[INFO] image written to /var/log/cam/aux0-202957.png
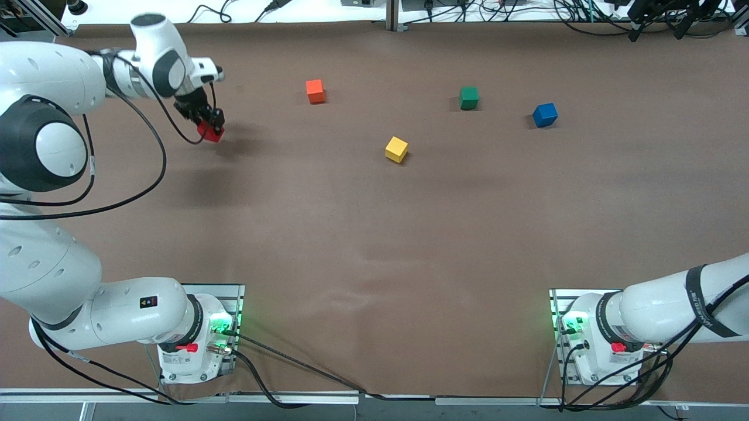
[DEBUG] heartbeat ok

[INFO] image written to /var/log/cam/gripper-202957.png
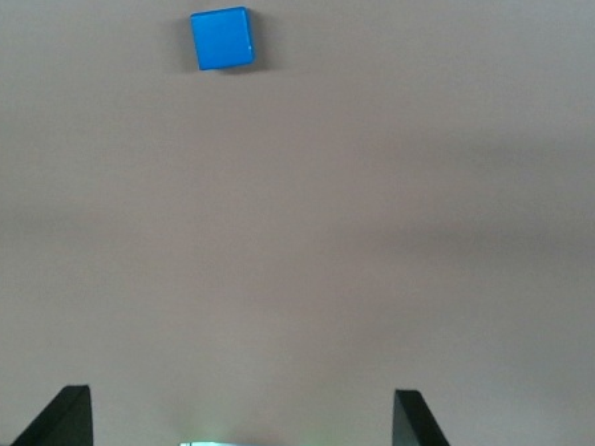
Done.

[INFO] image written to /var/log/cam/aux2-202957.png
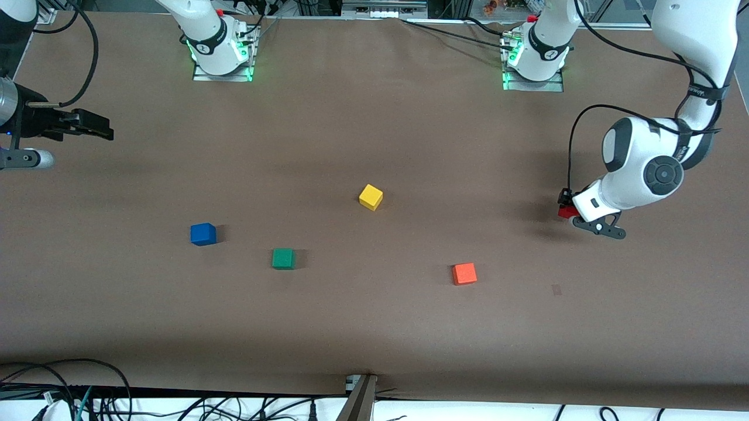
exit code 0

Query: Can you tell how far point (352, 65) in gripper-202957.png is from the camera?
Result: I'd estimate 51.4 centimeters.
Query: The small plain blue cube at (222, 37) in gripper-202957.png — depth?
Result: Roughly 45.7 centimeters from the viewpoint.
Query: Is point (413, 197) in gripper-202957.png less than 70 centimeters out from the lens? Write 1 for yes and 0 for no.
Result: 1
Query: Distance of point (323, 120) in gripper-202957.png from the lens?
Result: Somewhere near 53.3 centimeters.
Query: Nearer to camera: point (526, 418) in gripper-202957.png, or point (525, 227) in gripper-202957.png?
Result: Point (525, 227) in gripper-202957.png is in front.
